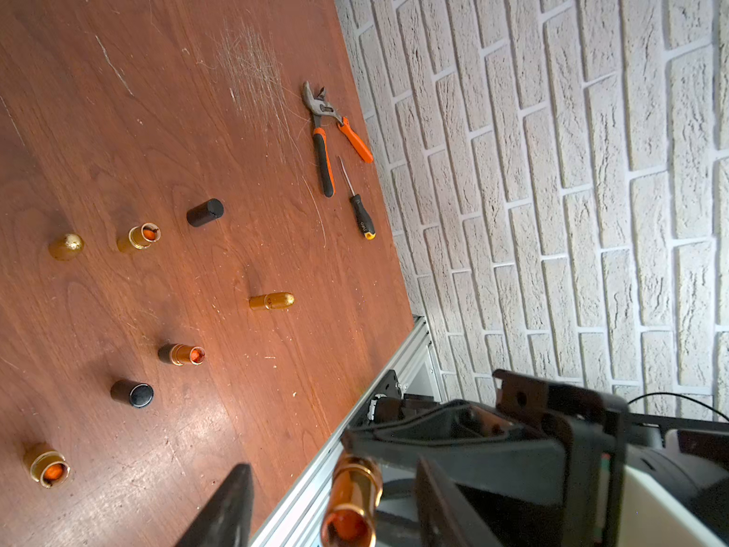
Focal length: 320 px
What is the Euclidean distance from the gripper fingertips to the black cap at (205, 213)? Tell me briefly. Around 0.32 m to the black cap at (205, 213).
